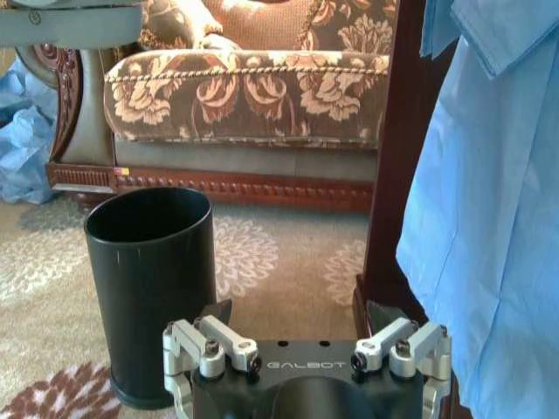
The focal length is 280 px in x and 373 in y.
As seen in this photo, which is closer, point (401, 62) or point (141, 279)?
point (141, 279)

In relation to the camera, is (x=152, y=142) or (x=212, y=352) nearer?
(x=212, y=352)

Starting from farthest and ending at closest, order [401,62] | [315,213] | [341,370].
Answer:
[315,213], [401,62], [341,370]

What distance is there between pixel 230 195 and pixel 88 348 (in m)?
0.55

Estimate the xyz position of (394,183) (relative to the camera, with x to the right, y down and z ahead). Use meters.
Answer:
(0.250, -0.052, 0.632)

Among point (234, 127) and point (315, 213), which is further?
point (315, 213)

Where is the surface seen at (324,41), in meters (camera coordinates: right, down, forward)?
(0.204, -0.631, 1.374)

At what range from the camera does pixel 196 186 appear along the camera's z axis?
3.418ft

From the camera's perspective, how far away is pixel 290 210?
120.6 cm

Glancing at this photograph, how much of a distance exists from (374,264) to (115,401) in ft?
1.94

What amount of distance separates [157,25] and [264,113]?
1.589 feet

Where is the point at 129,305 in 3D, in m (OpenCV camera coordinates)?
(-0.255, 0.113, 0.472)

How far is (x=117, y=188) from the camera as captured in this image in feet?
3.47

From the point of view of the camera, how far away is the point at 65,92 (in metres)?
0.97

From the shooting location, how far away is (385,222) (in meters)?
0.66

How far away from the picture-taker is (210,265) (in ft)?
1.79

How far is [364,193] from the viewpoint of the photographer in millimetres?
1014

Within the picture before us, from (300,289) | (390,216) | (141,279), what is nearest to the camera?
(141,279)

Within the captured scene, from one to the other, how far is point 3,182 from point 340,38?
1.51 meters

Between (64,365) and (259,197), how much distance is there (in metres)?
0.65

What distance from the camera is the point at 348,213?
3.931ft

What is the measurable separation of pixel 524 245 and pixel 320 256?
75.9cm

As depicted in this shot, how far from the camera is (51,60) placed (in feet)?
3.08
